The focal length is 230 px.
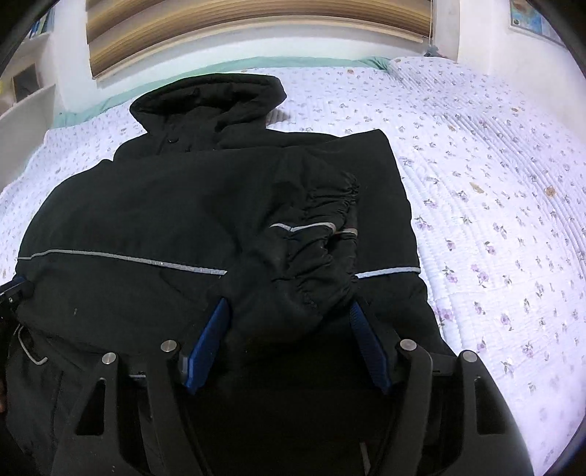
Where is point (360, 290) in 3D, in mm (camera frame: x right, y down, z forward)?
(34, 24, 109)

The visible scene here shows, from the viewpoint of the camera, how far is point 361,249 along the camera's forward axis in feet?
0.402

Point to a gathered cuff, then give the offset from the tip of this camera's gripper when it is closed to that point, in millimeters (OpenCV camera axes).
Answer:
(323, 234), offset (14, -41, -18)

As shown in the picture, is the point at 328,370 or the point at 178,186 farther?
the point at 178,186

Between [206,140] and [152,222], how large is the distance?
0.165 m

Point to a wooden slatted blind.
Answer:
(256, 10)

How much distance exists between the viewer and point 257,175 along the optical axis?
0.146 meters

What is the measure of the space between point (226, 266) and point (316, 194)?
6.7 cm

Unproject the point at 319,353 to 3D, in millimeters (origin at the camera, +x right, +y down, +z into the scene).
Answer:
(12, 48, 91)

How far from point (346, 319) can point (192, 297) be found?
0.270 feet

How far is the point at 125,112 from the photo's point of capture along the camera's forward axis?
0.405 metres

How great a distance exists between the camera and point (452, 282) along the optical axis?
0.126 meters

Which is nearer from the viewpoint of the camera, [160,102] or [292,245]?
[292,245]

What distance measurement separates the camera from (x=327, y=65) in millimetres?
496

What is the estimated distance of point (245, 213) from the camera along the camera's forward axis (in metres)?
0.134

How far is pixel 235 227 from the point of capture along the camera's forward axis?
13.3cm

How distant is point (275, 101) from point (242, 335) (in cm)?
34.4

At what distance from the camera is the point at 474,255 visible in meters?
0.138

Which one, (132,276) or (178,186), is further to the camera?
(178,186)
